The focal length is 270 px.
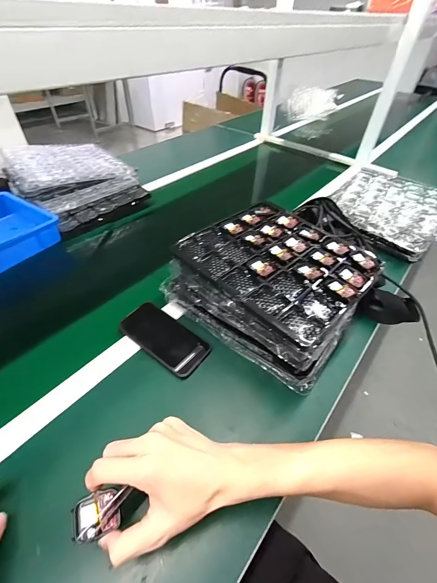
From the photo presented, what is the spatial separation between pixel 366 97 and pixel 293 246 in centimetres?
148.1

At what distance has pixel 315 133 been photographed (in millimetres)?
1607

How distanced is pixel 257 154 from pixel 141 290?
1.03 metres

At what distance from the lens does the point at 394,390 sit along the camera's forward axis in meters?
1.11

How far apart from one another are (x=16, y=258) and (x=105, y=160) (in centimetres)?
39.8

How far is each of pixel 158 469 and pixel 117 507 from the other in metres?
0.07

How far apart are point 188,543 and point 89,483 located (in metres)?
0.14

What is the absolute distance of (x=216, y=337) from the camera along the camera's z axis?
1.612ft

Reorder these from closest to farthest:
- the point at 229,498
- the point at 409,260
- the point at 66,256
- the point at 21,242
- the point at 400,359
the point at 229,498, the point at 21,242, the point at 409,260, the point at 66,256, the point at 400,359

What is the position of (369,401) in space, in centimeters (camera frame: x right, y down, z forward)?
(62.8, 45.7, 114.8)

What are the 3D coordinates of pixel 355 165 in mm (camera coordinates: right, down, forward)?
(528, -487, 1058)

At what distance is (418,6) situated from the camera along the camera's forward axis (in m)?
0.77

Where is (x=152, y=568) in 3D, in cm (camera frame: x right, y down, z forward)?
(-7.1, 29.5, 29.5)

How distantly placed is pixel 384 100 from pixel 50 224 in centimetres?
112.7

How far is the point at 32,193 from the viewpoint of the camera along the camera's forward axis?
27.89 inches

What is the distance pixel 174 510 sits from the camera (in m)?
0.27

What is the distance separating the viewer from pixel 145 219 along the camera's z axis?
88.0 cm

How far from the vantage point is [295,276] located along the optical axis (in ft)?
1.48

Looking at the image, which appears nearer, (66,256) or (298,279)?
(298,279)

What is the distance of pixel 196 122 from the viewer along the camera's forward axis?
2.08 meters

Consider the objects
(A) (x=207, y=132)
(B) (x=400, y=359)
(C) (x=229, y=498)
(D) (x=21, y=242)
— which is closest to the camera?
(C) (x=229, y=498)

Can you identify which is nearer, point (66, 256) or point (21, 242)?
point (21, 242)

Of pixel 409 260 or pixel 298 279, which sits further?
pixel 409 260
